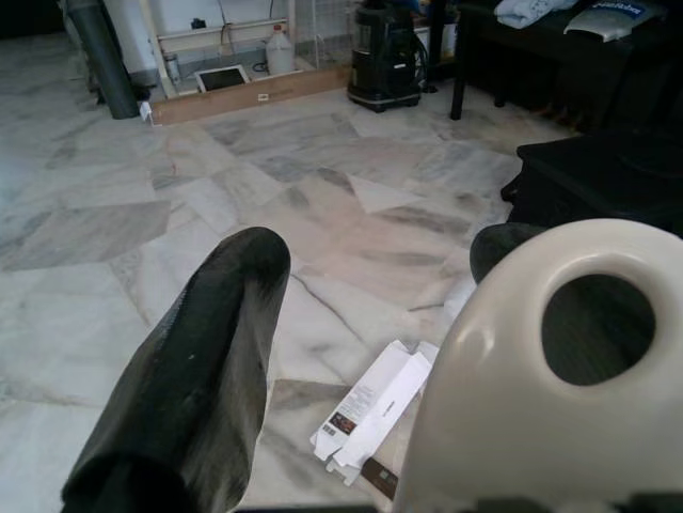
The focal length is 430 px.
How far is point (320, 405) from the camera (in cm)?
88.1
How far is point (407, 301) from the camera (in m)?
1.088
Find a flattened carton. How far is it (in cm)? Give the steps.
Position in the image: (374, 406)
Endpoints: (353, 387), (397, 419)
Size in pixels = √((397 − 353)² + (419 − 387)²) = 54 px
Physical size ≈ 10.4 cm
Depth = focal length × physical size / size in pixels = 430 × 10.4 / 54 = 82.8 cm
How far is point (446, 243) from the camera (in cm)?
125.6
